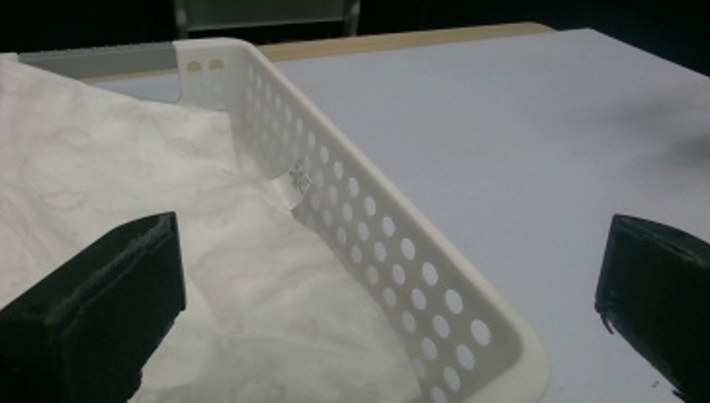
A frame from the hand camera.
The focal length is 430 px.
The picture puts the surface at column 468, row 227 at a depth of 0.281m.
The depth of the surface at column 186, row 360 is 0.157m.
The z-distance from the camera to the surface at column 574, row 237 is 0.287m.
